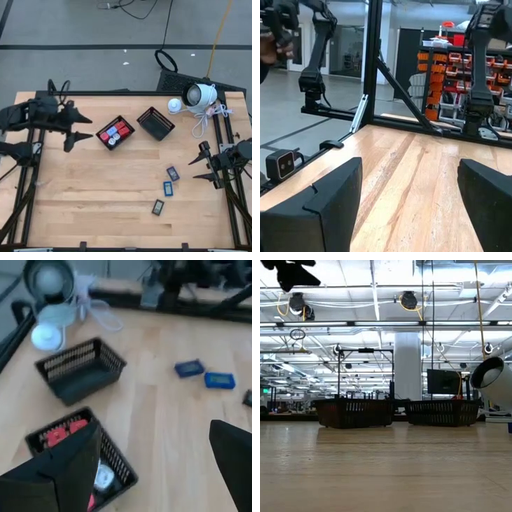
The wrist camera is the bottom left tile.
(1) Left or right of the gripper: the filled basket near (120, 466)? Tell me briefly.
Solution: Left, no doubt.
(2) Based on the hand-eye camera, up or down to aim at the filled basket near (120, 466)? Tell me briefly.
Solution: Needs to go down.
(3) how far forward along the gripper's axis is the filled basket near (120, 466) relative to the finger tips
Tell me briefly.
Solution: The filled basket near (120, 466): 18.7 cm.
